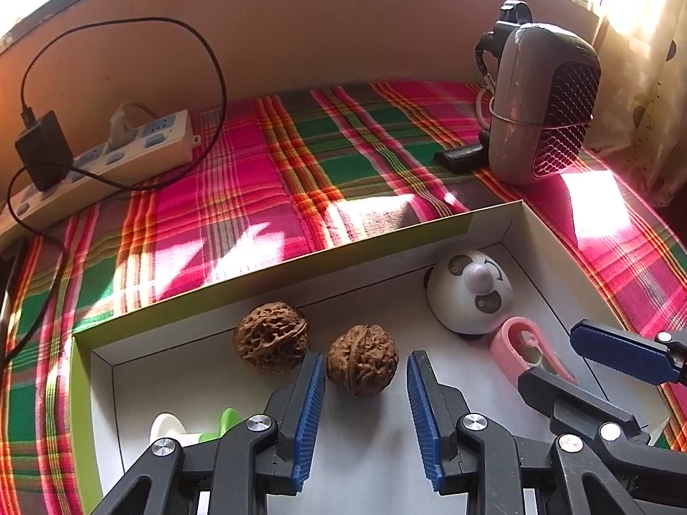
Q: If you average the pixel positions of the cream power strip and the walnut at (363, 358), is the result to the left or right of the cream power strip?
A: right
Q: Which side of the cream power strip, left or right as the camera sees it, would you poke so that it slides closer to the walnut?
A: left
